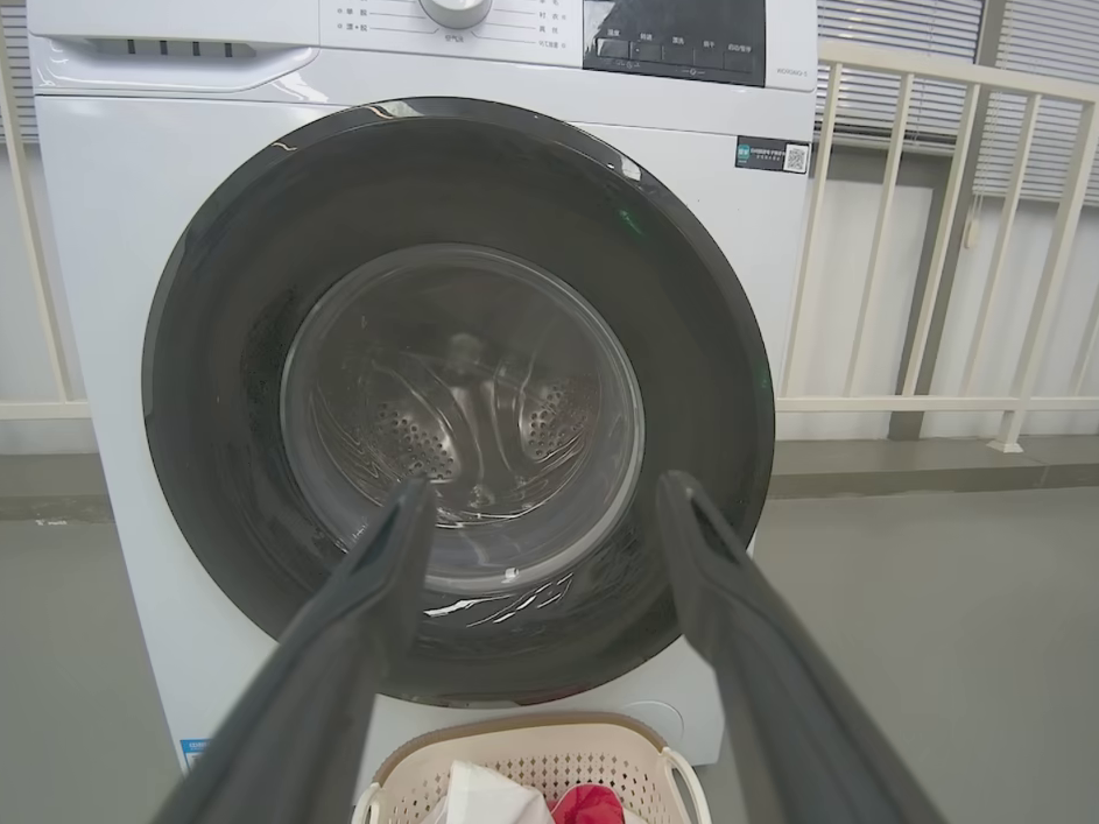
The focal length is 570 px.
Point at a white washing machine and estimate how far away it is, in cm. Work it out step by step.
Position in the image: (428, 198)
Edges: (85, 382), (776, 382)
Size in pixels = 776 - 85 = 691 px
True size ≈ 54.1 cm
Distance = focal length × true size / size in pixels = 570 × 54.1 / 691 = 44.6 cm
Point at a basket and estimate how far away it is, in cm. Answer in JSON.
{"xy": [557, 752], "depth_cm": 61.0}
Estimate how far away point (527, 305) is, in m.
0.490
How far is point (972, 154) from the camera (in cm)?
151.3
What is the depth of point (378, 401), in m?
0.521
